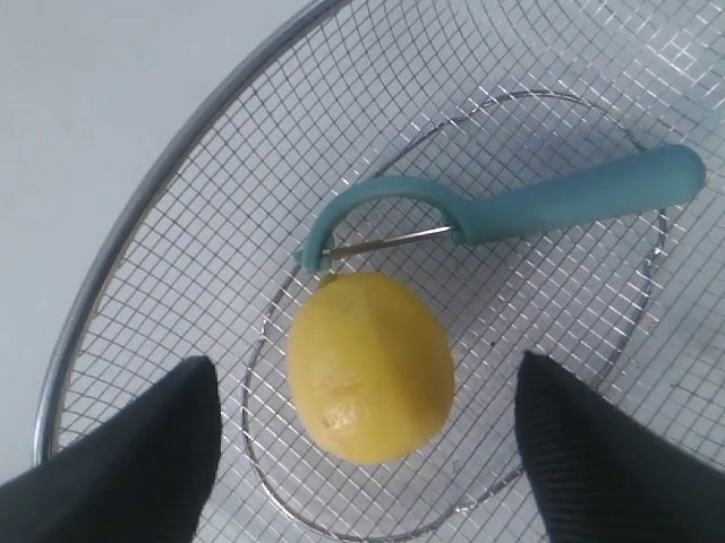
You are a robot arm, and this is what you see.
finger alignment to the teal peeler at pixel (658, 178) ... Right: 11.0 cm / up: 2.2 cm.
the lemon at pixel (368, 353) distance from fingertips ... 5.4 cm.
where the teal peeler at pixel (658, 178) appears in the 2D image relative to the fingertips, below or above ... Above.
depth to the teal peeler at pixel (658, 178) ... 21.2 cm.
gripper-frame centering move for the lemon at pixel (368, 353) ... Right: 0.1 cm / down: 2.0 cm.
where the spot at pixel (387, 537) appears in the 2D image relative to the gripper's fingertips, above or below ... Below.
